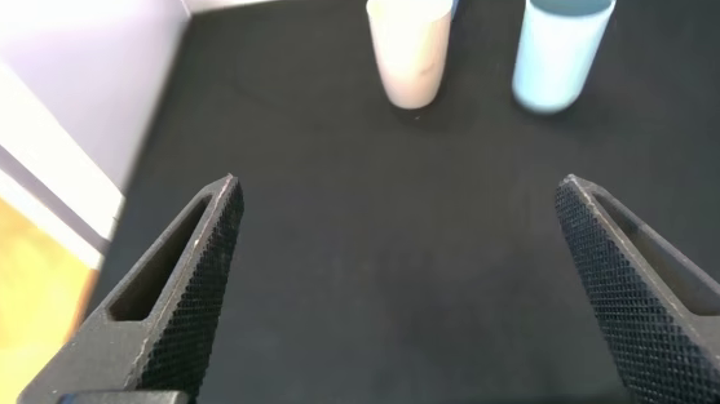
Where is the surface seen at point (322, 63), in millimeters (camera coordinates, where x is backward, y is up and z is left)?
(-533, 175, 48)

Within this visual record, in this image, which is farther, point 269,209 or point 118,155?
point 118,155

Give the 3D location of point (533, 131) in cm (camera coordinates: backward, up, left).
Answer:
(-40.8, 6.9, -16.9)

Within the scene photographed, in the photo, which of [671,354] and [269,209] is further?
[269,209]

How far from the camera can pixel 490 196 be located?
14.32 inches

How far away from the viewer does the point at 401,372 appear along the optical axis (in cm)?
28.0

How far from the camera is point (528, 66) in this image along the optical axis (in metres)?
0.395

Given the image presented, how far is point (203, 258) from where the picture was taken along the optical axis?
9.7 cm

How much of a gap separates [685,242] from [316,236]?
28.8 cm

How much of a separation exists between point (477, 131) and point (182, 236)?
364 millimetres

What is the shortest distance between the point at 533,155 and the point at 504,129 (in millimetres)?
43

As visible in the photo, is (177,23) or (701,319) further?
(177,23)

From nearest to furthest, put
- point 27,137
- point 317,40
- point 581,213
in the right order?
point 581,213 → point 27,137 → point 317,40

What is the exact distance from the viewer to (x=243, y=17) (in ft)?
2.118

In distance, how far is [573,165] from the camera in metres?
0.374

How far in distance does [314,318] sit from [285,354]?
3.3 cm

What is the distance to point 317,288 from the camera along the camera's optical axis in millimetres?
330

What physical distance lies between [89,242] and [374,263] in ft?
0.919

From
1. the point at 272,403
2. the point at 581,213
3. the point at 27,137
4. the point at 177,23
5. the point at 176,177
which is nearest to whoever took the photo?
the point at 581,213

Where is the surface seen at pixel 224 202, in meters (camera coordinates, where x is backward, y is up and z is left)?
(-0.113, 0.000, 0.037)

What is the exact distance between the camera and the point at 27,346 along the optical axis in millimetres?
1120

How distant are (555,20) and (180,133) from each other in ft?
1.308

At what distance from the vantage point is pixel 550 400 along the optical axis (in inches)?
10.13
